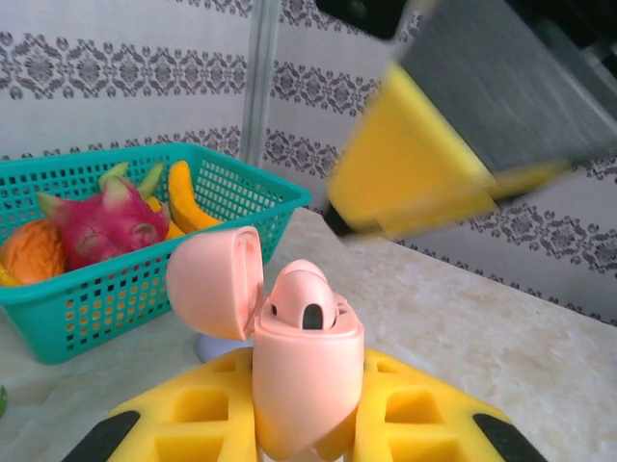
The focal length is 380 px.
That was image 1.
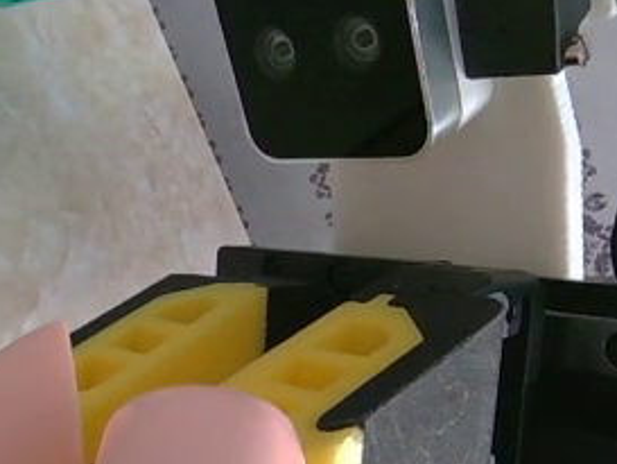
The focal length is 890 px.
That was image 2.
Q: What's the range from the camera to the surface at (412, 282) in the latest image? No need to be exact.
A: Looking through the camera, the surface at (412, 282) in the latest image is about 147 mm away.
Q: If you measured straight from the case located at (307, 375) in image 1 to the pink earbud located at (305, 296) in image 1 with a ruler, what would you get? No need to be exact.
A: The Euclidean distance from the case located at (307, 375) in image 1 to the pink earbud located at (305, 296) in image 1 measures 13 mm.
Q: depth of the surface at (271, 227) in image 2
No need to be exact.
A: Seen from the camera, the surface at (271, 227) in image 2 lies at a depth of 761 mm.
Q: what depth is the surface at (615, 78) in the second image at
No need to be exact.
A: The surface at (615, 78) in the second image appears at a camera distance of 680 mm.
